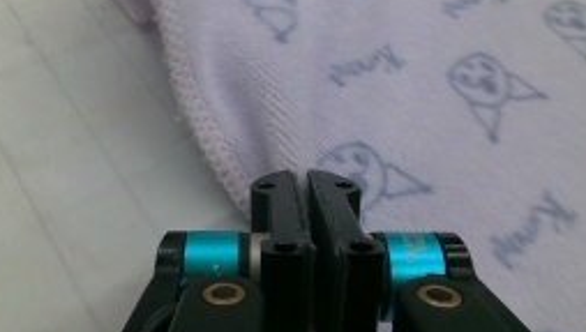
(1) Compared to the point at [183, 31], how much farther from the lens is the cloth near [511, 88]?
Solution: ~31 mm
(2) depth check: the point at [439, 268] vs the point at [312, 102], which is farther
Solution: the point at [312, 102]
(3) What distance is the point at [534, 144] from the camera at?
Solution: ~137 mm
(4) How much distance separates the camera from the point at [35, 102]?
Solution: ~123 mm
